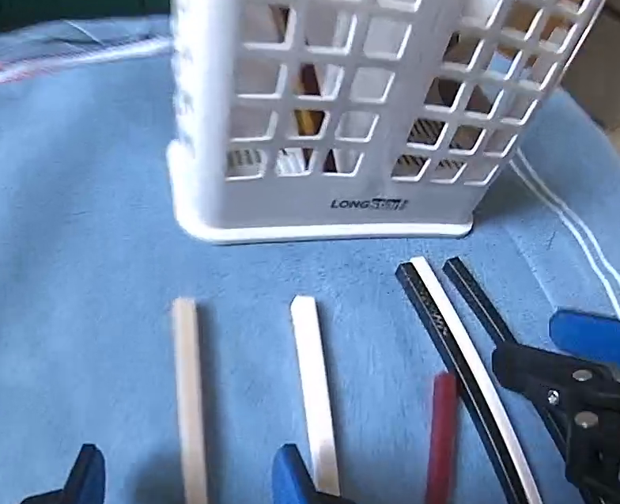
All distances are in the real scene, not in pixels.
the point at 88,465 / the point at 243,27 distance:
11.5 centimeters
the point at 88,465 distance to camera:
9.3 centimeters
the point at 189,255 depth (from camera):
17.8 centimeters
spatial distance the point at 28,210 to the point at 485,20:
17.9 centimeters
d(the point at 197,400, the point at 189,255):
5.8 centimeters
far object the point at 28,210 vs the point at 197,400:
the point at 28,210
